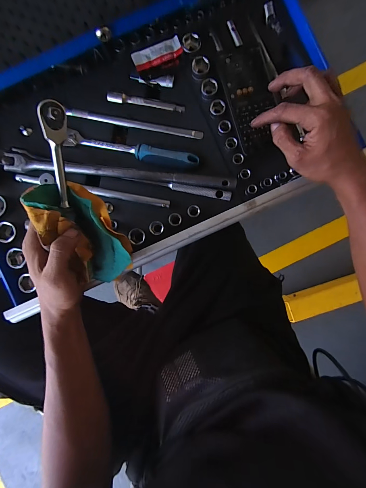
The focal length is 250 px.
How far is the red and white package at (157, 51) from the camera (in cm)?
39.3
